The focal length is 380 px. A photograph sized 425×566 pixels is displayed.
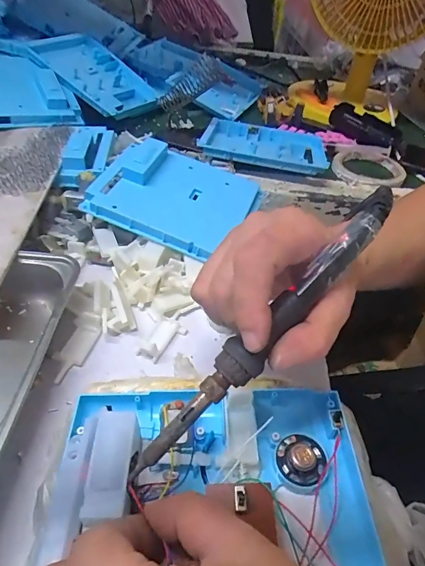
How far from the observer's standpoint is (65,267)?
1.009 feet

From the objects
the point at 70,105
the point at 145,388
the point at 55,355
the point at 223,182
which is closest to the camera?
the point at 145,388

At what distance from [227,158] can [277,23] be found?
83.04 inches

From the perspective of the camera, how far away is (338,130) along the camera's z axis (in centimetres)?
59.9

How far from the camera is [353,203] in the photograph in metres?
0.47

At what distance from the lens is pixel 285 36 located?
1.49 metres

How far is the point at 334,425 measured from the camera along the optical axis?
0.23m

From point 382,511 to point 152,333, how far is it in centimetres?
20.0

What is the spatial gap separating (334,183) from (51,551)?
0.47 metres

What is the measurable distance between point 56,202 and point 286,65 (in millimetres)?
677

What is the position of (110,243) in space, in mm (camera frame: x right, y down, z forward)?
(-95, -37, 358)

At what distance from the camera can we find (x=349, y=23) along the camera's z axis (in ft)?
1.78

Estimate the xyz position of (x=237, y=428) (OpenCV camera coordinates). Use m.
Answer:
(0.015, 0.087, 0.228)

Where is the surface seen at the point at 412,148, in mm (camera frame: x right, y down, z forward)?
(315, -213, 603)

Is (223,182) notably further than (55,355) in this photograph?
Yes

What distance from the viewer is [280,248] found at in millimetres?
177

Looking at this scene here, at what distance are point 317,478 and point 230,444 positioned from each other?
5.1 centimetres

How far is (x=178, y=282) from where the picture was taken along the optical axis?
1.128 feet

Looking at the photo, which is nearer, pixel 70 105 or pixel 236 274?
pixel 236 274

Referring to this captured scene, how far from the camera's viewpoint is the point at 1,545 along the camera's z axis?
0.716 feet

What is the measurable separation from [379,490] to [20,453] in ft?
0.72

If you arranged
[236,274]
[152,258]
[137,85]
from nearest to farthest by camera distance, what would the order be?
[236,274] < [152,258] < [137,85]

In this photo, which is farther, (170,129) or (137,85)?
(137,85)
